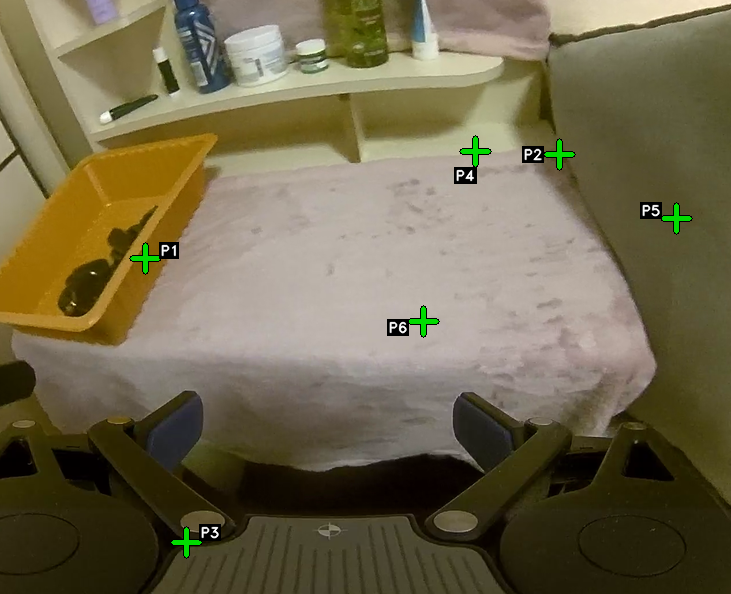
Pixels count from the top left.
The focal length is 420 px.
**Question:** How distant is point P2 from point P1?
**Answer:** 16.6 in.

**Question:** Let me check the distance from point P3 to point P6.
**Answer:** 10.2 in.

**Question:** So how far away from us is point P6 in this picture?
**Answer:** 11.8 in.

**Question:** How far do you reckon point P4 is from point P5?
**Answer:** 10.0 in.

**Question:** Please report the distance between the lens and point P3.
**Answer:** 2.0 in.

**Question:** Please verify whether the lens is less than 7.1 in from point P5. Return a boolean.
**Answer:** False

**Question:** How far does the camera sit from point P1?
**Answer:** 13.1 in.

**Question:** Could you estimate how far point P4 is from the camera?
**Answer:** 17.7 in.

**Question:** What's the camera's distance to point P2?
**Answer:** 16.3 in.

